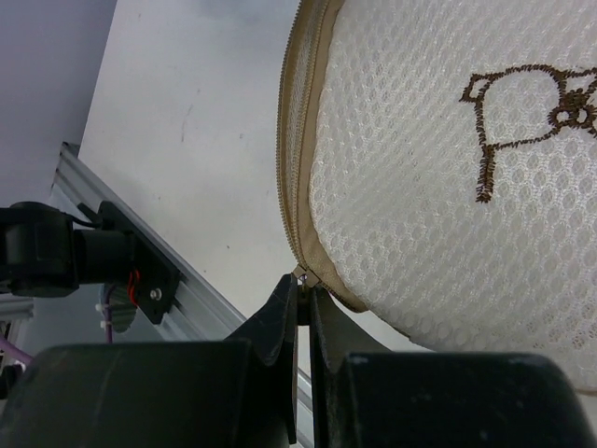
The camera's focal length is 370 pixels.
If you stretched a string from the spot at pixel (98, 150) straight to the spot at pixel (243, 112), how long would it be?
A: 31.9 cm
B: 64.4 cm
A

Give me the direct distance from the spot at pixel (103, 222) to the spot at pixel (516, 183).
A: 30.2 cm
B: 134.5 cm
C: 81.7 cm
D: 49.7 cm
D

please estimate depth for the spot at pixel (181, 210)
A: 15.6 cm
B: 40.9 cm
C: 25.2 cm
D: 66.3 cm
B

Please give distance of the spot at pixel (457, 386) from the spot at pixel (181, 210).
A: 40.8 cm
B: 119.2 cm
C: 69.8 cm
A

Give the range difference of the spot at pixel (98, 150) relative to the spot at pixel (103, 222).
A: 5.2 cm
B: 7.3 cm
B

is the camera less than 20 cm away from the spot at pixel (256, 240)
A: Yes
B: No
B

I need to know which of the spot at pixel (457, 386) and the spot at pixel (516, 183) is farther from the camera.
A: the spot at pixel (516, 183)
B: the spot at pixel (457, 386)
A

